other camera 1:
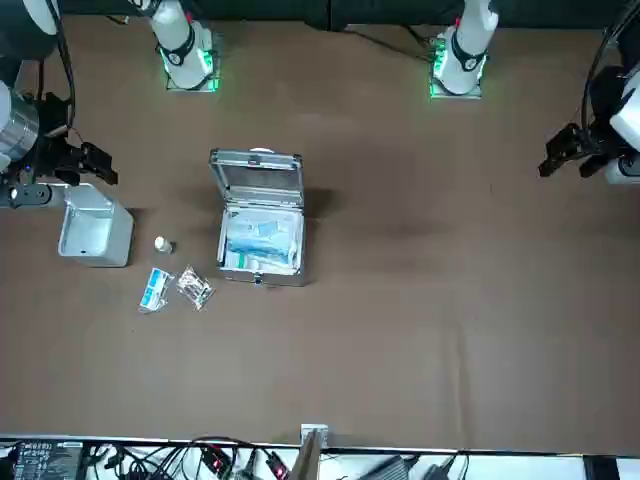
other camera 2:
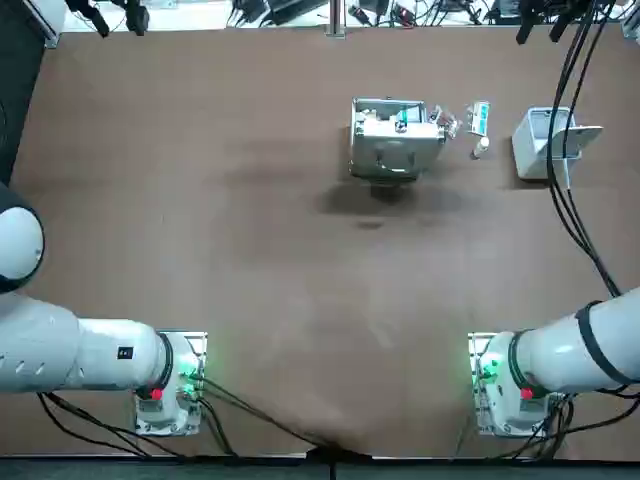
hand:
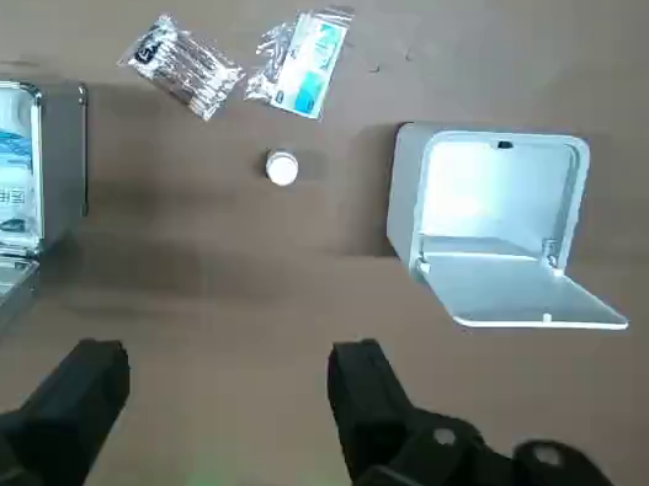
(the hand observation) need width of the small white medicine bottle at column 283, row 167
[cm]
3.4
